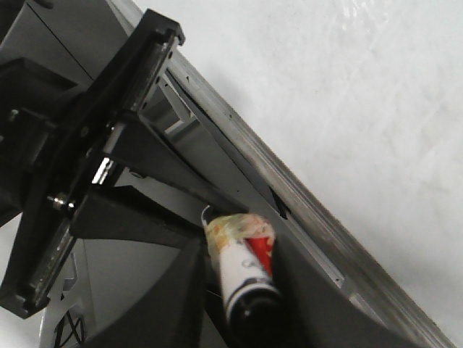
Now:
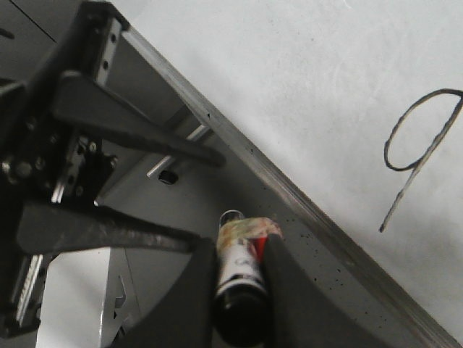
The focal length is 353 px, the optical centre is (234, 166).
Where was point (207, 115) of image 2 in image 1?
[186, 78]
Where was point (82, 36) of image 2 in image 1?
moved
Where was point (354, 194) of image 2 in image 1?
[337, 162]
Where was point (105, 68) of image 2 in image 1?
moved
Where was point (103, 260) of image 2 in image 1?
hidden
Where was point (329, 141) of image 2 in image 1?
[316, 103]
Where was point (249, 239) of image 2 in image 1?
on the gripper
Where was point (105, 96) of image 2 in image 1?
moved
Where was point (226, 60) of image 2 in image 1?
[212, 17]
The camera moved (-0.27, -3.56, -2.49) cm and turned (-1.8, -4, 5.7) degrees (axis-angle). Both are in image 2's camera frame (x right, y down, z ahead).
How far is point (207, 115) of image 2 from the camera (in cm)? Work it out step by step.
Same point in image 1: (186, 78)
Lens distortion: small
With the camera's turn undone = (186, 78) rotated by (1.8, 4, -5.7) degrees = (202, 71)
Disparity in y = 71 − 115 = -44 px
Pixels from centre = 71 − 166 = -95 px
Depth = (focal length × move down − pixels from centre × move ahead) ÷ disparity = (353 × (-3.56) − (-95) × (-2.49)) ÷ (-44) = (-1256.68 − 236.55) ÷ (-44) = -1493.23 ÷ (-44) = 33.9 cm
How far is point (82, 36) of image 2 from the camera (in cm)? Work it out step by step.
Same point in image 1: it moved, so can't triangulate
Estimated depth ≈ 17.4 cm
